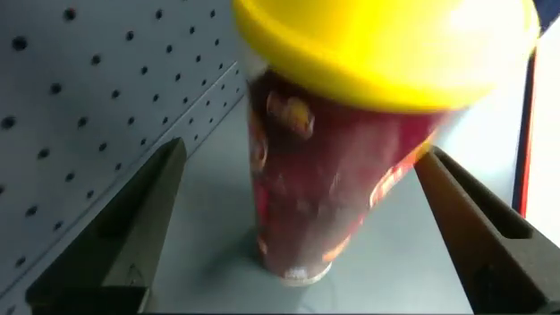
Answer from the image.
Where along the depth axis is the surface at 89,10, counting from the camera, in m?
0.152 meters
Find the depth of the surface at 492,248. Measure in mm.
80 millimeters
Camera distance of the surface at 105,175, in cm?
20.5 centimeters
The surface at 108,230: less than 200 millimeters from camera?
yep
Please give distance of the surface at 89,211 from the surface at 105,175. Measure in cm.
2.8 centimeters
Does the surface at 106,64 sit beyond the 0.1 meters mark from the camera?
yep
